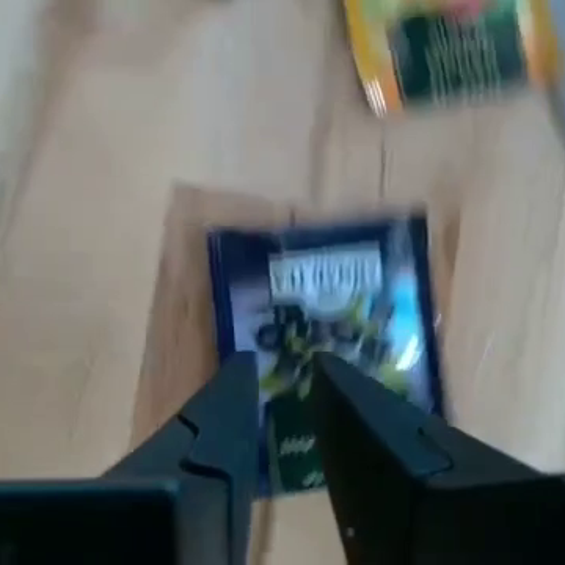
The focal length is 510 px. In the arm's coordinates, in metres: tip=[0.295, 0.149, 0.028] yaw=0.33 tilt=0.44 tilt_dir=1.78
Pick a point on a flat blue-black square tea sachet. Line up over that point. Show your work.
Flat blue-black square tea sachet: at (324, 339)
Going straight down, the gripper lands at: (274, 359)
Offset right in the picture: about 0.014 m
Offset up in the picture: about 0.006 m
Picture right, in the arm's axes = (cos(yaw), sin(yaw)) = (cos(0.33), sin(0.33)) = (0.946, 0.324)
Picture up, in the arm's axes = (-sin(yaw), cos(yaw)) = (-0.324, 0.946)
Move = offset right * picture right + offset up * picture up = 0.014 * (0.946, 0.324) + 0.006 * (-0.324, 0.946) = (0.011, 0.010) m
Target = tip + move = (0.295, 0.149) + (0.011, 0.010) = (0.306, 0.159) m
Distance to move = sqrt(0.011^2 + 0.010^2) = 0.015 m
Already lined up (within 0.02 m)? 0.015 < 0.02, so yes
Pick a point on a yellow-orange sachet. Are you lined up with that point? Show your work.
Yellow-orange sachet: at (449, 46)
Going straight down, the gripper lands at: (274, 359)
Offset right in the picture: about 0.053 m
Offset up in the picture: about 0.093 m
Picture right, in the arm's axes = (cos(yaw), sin(yaw)) = (cos(0.33), sin(0.33)) = (0.946, 0.324)
Picture up, in the arm's axes = (-sin(yaw), cos(yaw)) = (-0.324, 0.946)
Move = offset right * picture right + offset up * picture up = 0.053 * (0.946, 0.324) + 0.093 * (-0.324, 0.946) = (0.020, 0.105) m
Target = tip + move = (0.295, 0.149) + (0.020, 0.105) = (0.315, 0.254) m
Distance to move = sqrt(0.020^2 + 0.105^2) = 0.107 m
Lined up (within 0.02 m)? 0.107 >= 0.02, so no
